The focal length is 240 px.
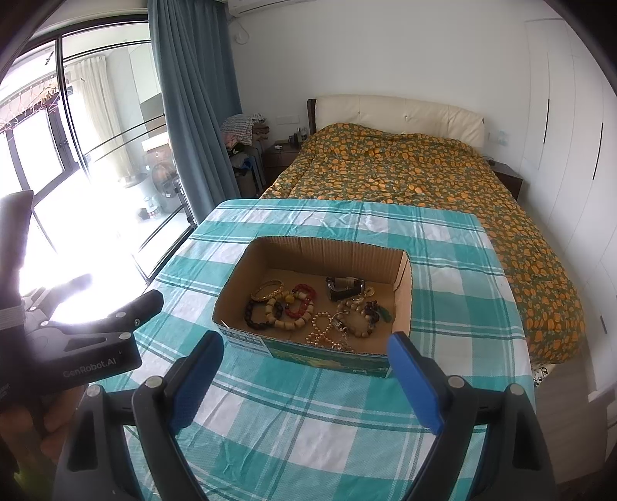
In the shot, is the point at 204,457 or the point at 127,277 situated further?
the point at 127,277

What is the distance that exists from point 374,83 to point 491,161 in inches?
55.76

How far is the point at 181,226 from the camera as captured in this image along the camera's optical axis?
200.6 centimetres

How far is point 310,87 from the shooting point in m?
1.844

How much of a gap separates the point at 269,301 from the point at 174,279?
29.3 centimetres

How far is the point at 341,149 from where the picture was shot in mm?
1769

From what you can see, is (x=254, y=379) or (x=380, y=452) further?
(x=254, y=379)

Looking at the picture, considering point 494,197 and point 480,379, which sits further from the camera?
point 494,197

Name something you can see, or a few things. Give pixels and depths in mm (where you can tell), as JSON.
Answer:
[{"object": "pearl strand", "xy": [322, 328]}, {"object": "tablecloth", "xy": [308, 424], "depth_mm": 286}, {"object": "red bead bracelet", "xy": [305, 301]}, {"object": "bed", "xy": [424, 173], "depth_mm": 1469}, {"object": "dark watch", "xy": [344, 287], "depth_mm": 454}, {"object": "gold bangle", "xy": [266, 289]}]

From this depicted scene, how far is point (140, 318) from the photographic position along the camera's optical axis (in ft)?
0.405

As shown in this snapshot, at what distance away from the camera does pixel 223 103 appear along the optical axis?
1.927 m

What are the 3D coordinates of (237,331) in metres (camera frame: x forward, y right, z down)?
(0.332, -0.098, 0.096)

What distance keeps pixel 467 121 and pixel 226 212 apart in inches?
88.27

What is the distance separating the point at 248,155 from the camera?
211.3 centimetres

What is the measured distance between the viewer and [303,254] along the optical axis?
1.535 ft

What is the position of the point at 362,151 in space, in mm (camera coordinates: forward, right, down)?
(1727, 477, -942)

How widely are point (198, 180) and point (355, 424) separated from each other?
186.9 cm

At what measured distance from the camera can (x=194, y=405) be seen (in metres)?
0.084
